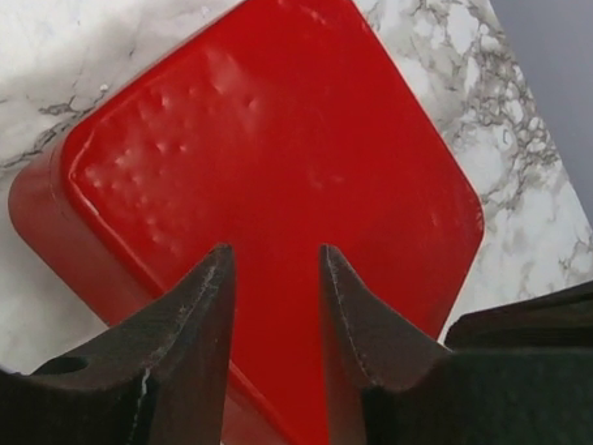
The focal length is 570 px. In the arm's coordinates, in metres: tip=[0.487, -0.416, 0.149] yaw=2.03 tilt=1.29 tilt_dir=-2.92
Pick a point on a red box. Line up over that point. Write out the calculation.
Red box: pixel (263, 149)
Where the gripper would land: (99, 303)
Error right in the image ≈ 0.037 m
Error up in the image ≈ 0.059 m
Image right, in the arm's axes = (cos(yaw), sin(yaw)) = (cos(2.03), sin(2.03)) = (-0.443, 0.896)
Image up, in the arm's axes = (-sin(yaw), cos(yaw)) = (-0.896, -0.443)
Move = error right × image right + error up × image up = 0.037 × (-0.443, 0.896) + 0.059 × (-0.896, -0.443) = (-0.069, 0.007) m
New position = tip + move = (0.487, -0.416) + (-0.069, 0.007) = (0.418, -0.409) m
Length of the move = √((-0.069)² + 0.007²) = 0.069 m
Lined up before the move (within 0.02 m)? 0.069 ≥ 0.02, so no
